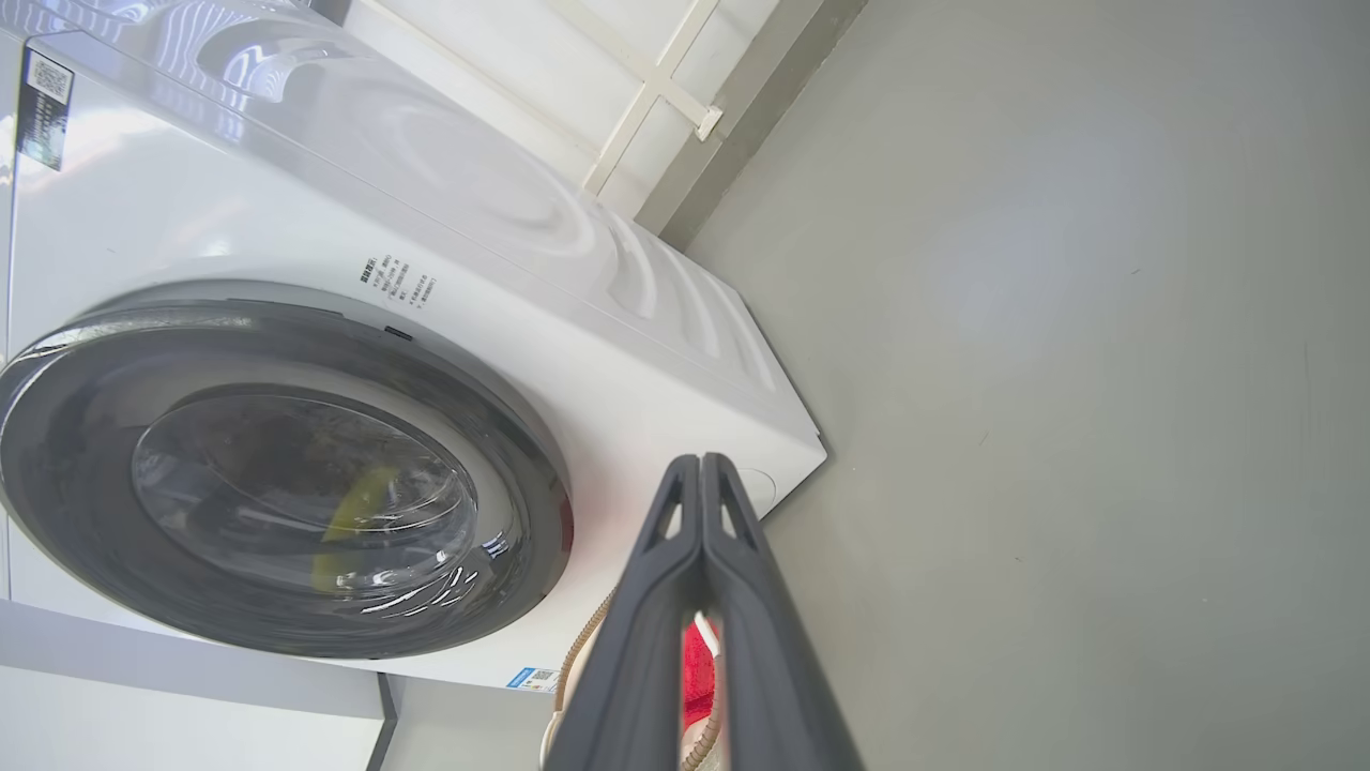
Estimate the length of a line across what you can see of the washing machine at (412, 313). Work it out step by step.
Physical size ≈ 70.8 cm
Endpoints: (412, 76), (412, 675)
Size in pixels = 675 − 76 = 599 px
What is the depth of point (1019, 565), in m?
0.389
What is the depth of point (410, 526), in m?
0.536
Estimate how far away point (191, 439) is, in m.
0.415
